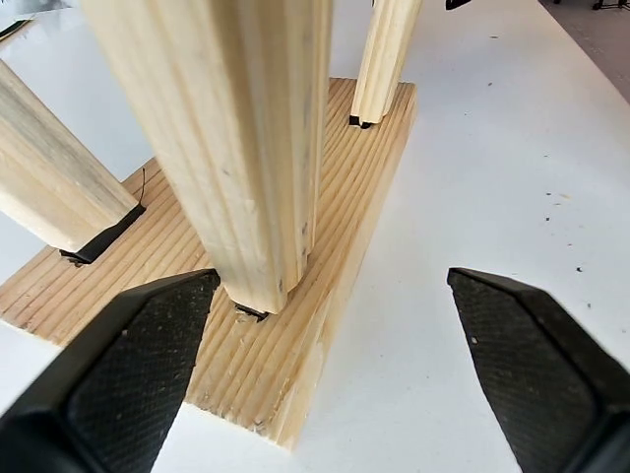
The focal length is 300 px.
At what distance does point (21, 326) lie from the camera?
12.1 cm

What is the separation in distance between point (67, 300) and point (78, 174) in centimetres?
5.4

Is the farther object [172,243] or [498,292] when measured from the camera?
[172,243]

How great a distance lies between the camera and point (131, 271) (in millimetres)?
137

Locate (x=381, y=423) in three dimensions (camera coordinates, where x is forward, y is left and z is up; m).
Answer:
(0.107, -0.020, -0.059)

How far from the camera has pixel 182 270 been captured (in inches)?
5.34

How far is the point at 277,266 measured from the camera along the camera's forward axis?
0.088 meters

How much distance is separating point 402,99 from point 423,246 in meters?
0.128

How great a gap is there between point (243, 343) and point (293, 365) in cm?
2.1

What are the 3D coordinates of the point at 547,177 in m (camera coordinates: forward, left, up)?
(0.184, -0.137, 0.048)

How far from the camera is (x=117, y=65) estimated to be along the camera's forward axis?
48 mm

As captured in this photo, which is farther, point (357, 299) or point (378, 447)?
point (357, 299)

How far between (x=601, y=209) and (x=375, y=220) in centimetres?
12.4

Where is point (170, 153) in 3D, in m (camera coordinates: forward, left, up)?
(0.062, 0.032, 0.021)

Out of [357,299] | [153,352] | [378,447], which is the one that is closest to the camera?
[153,352]

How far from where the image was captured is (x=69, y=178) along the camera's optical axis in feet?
0.414

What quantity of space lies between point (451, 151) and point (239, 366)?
194 mm

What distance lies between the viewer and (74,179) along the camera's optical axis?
0.128 metres

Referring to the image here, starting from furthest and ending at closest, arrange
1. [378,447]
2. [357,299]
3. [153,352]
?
[357,299] > [378,447] > [153,352]

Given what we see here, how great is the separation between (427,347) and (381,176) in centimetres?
9.6

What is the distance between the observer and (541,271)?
0.142m

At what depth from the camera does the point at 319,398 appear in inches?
4.47

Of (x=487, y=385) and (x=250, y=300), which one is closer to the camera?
(x=487, y=385)
